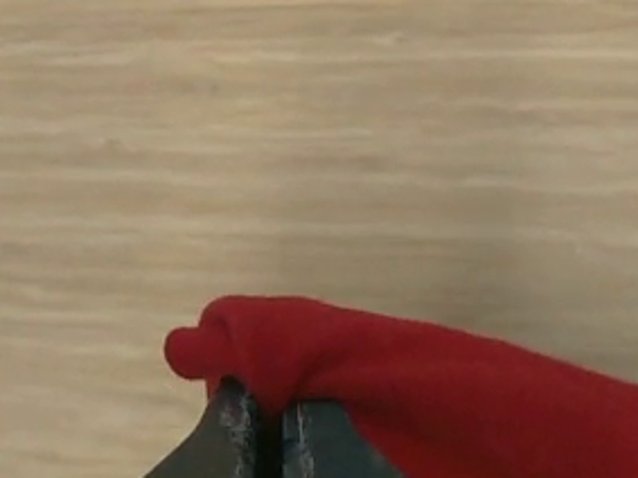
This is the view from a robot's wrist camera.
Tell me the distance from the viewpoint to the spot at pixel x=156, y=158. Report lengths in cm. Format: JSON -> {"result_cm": 31}
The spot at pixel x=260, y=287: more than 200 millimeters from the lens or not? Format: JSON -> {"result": true}
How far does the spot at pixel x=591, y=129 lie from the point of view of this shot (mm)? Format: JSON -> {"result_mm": 289}
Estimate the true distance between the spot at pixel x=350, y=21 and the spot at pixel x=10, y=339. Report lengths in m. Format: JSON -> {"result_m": 0.16}
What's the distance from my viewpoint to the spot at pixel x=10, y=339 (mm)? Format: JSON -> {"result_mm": 302}
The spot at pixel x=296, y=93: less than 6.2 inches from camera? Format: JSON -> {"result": false}
